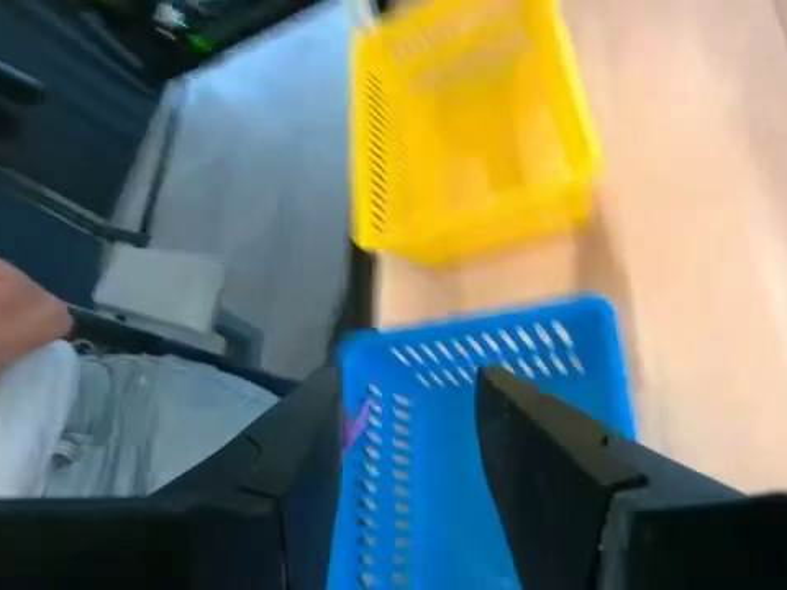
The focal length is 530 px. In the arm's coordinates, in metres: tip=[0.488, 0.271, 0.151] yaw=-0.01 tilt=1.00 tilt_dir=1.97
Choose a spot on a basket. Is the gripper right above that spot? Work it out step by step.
Basket: at (448, 443)
Going straight down, the gripper lands at: (580, 494)
Offset right in the picture ≈ -0.054 m
Offset up in the picture ≈ 0.026 m
Picture right, in the arm's axes = (cos(yaw), sin(yaw)) = (cos(-0.01), sin(-0.01)) = (1.000, -0.010)
Picture up, in the arm's axes = (-sin(yaw), cos(yaw)) = (0.010, 1.000)
Move = offset right * picture right + offset up * picture up = -0.054 * (1.000, -0.010) + 0.026 * (0.010, 1.000) = (-0.054, 0.027) m
New position = tip + move = (0.488, 0.271) + (-0.054, 0.027) = (0.434, 0.298) m
Length of the move = sqrt((-0.054)^2 + 0.027^2) = 0.060 m
Lined up (within 0.02 m)? 0.060 >= 0.02, so no
